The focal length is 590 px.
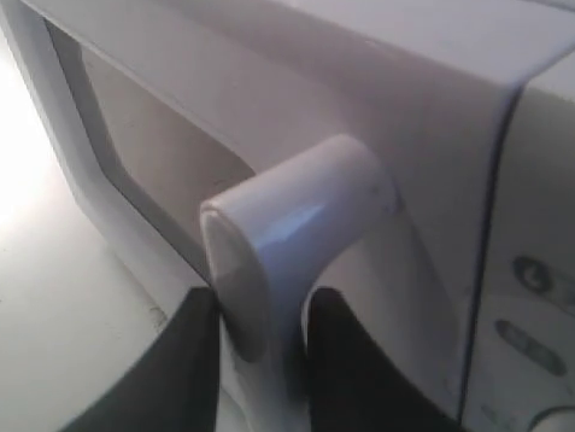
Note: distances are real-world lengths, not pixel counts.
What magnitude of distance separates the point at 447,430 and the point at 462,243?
0.03 meters

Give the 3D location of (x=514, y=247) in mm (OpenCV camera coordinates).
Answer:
(34, 5, 93)

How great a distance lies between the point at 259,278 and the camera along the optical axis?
9.8 centimetres

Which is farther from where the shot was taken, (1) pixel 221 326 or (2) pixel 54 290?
(2) pixel 54 290

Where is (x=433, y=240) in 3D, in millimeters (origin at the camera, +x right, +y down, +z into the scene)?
(25, 4, 105)

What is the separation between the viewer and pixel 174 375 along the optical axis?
8.4cm

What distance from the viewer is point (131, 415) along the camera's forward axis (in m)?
0.07

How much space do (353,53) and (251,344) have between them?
55 millimetres

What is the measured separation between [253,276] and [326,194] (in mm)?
18

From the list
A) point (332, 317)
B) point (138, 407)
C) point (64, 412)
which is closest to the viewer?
point (138, 407)

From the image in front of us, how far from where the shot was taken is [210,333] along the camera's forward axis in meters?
0.10

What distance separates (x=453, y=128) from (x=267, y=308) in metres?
0.04

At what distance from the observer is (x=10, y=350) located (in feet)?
1.11

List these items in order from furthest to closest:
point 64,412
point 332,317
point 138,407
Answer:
point 64,412 → point 332,317 → point 138,407

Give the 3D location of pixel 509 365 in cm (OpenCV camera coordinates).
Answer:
(3.8, 2.6, 10.8)

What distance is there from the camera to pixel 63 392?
0.32 metres

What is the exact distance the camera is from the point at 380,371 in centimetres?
9.0

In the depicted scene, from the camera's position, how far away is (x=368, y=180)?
0.10m

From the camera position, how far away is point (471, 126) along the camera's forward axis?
86mm

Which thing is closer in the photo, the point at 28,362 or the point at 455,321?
the point at 455,321

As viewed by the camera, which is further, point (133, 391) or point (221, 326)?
point (221, 326)

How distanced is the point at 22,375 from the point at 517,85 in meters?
0.32

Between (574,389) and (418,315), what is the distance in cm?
2.9
